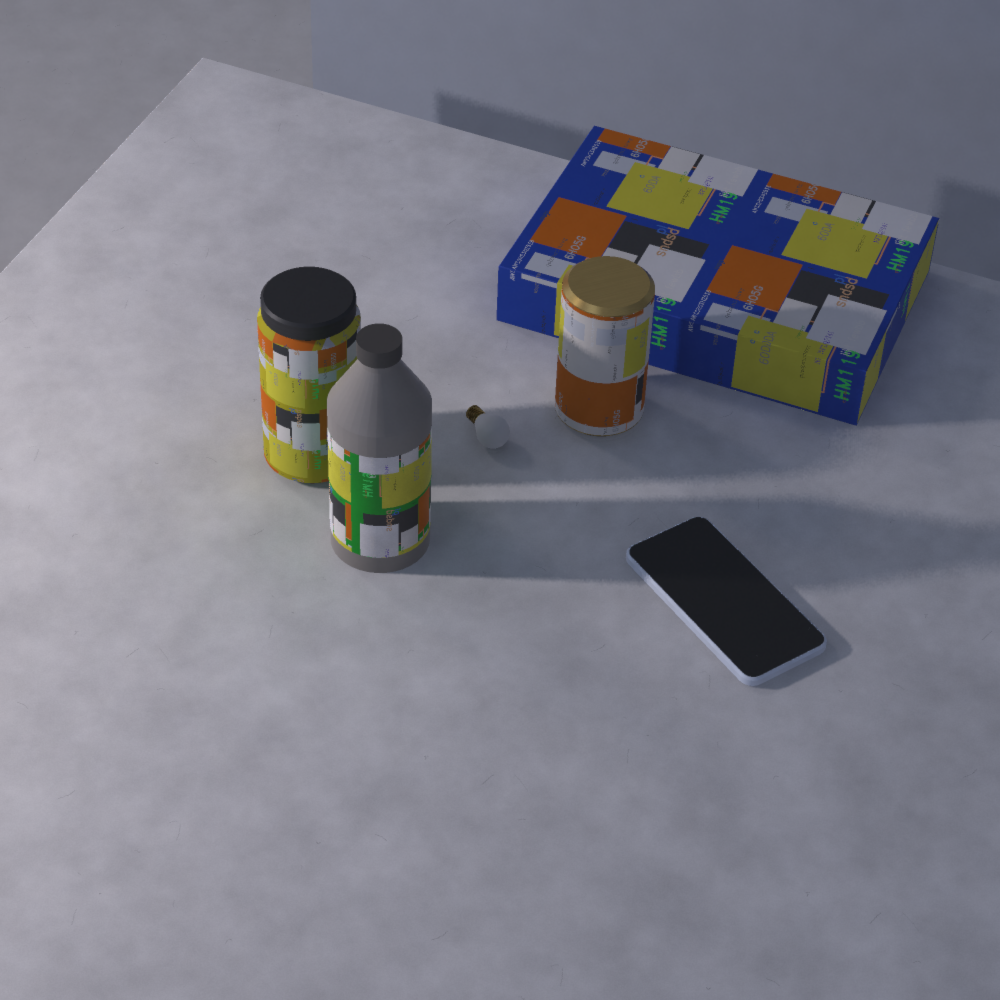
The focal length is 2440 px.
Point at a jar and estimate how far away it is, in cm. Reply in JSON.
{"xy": [303, 365], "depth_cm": 165.7}
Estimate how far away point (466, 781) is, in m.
1.551
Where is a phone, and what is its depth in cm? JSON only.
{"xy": [726, 601], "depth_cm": 166.0}
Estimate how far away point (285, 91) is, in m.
2.088
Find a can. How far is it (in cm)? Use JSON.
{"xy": [604, 345], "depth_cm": 172.1}
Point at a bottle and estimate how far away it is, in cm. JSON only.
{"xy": [379, 457], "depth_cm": 160.5}
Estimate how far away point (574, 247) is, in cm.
185.9
